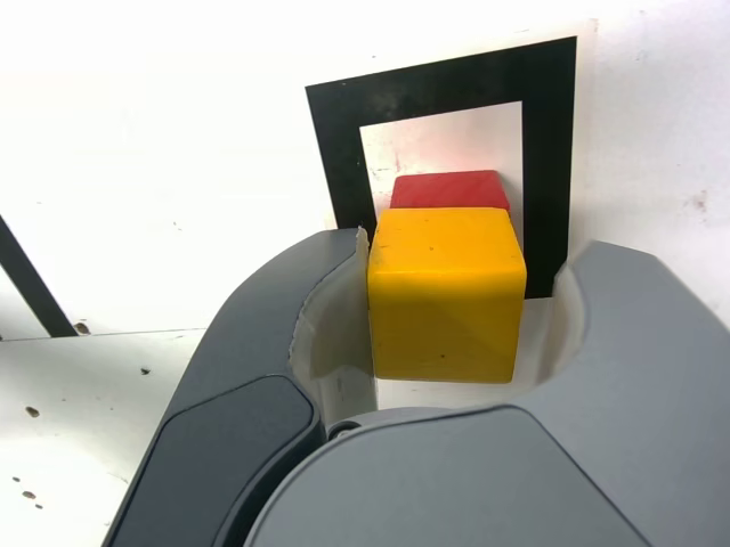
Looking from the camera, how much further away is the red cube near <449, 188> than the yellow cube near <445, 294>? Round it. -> 5 centimetres
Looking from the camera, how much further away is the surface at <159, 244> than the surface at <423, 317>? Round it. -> 10 centimetres
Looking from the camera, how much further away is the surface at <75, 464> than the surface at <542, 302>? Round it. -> 13 centimetres
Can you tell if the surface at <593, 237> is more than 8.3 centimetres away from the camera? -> Yes
